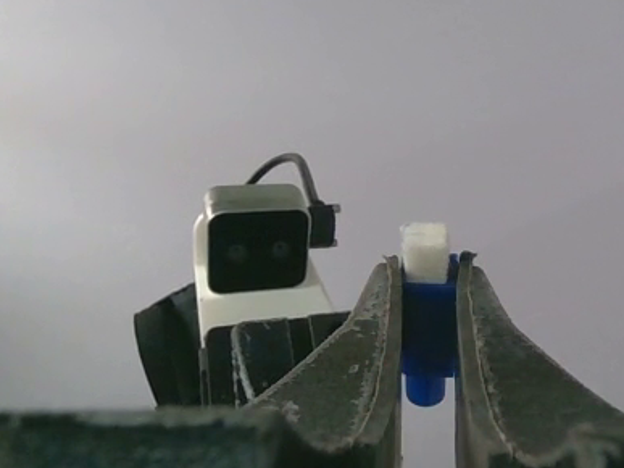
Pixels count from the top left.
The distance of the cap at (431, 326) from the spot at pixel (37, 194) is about 76.8 cm.
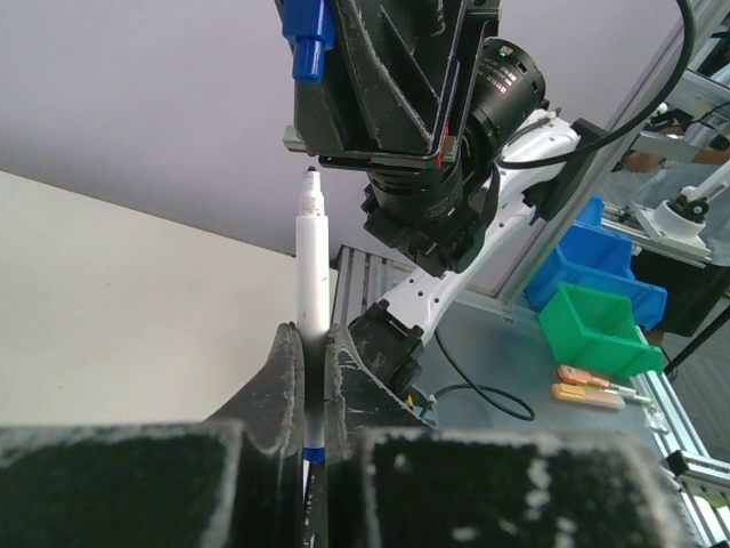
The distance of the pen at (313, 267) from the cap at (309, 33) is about 6.6 cm.
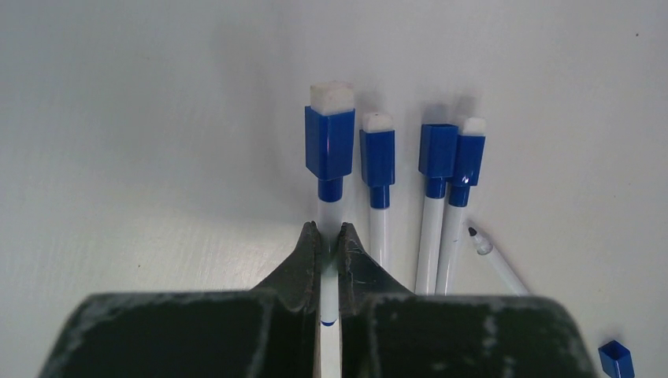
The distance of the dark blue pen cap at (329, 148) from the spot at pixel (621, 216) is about 18.8 cm.
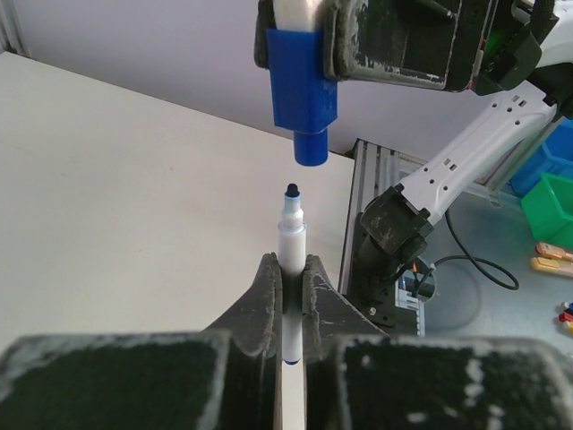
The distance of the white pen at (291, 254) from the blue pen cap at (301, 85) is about 5.5 cm.
